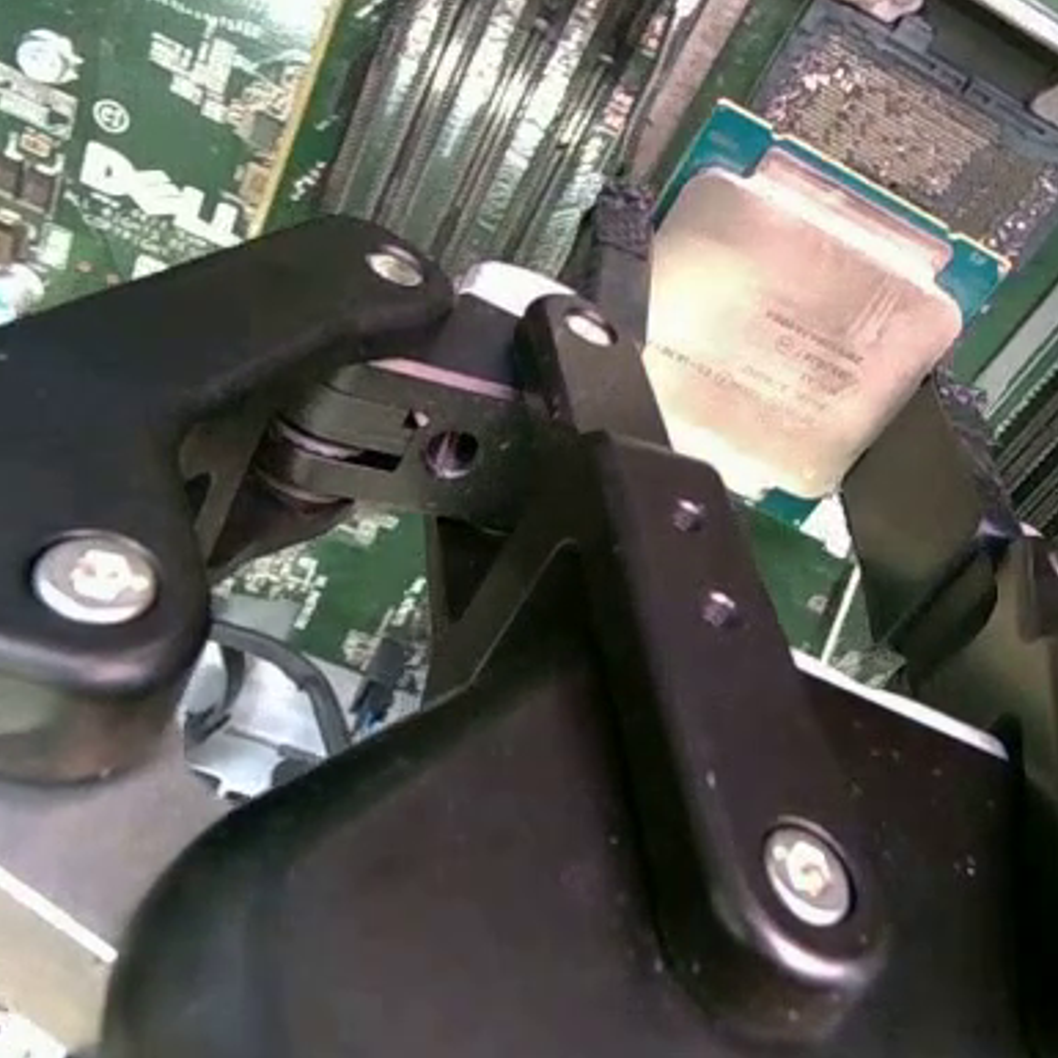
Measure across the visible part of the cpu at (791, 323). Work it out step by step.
Physical size ≈ 4.2 cm
Edge pixels: (654, 236), (908, 399)
Apparent size = √((908 - 654)² + (399 - 236)²) = 302 px
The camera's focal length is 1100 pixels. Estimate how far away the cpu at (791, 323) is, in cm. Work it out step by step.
Distance = focal length · physical size / apparent size = 1100 · 4.2 / 302 = 15.3 cm
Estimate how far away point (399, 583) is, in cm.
22.4
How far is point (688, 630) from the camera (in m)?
0.075
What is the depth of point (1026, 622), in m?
0.109
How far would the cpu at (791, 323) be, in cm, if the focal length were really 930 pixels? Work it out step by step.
Distance = focal length · physical size / apparent size = 930 · 4.2 / 302 = 12.9 cm
